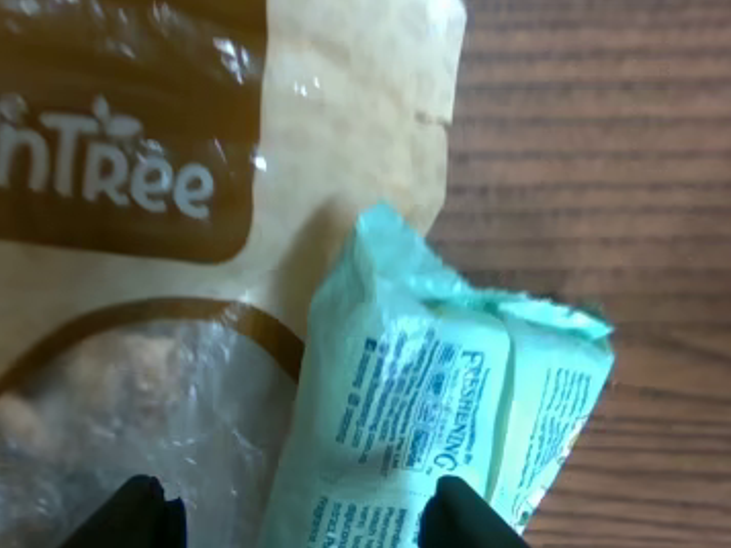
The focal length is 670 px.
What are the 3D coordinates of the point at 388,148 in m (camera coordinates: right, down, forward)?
(0.004, -0.025, 0.136)

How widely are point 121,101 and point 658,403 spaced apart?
149 millimetres

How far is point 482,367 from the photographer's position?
112 millimetres

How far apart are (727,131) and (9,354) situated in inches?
6.53

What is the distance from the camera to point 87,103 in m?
0.107

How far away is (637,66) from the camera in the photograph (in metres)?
0.161

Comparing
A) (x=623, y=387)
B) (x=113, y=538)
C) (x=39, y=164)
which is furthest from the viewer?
(x=623, y=387)

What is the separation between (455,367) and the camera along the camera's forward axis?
0.362ft

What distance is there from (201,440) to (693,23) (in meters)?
0.144

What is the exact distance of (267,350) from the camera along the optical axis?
131mm

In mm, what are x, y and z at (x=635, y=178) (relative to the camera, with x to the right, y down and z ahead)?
(63, -22, 166)

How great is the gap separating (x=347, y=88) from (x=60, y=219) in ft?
0.199

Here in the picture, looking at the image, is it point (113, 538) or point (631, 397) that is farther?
point (631, 397)

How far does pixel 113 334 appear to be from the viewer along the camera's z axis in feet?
0.366

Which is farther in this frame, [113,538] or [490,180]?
[490,180]

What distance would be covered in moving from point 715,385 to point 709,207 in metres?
0.047

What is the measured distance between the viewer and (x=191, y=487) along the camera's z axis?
0.122 m

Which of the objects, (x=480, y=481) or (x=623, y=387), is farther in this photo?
(x=623, y=387)

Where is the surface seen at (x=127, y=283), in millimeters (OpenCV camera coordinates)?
(-41, 2, 110)

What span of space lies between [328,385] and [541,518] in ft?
0.321

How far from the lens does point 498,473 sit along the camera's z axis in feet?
0.380

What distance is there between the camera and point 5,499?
0.102 m

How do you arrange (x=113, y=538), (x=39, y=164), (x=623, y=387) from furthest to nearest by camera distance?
(x=623, y=387)
(x=39, y=164)
(x=113, y=538)
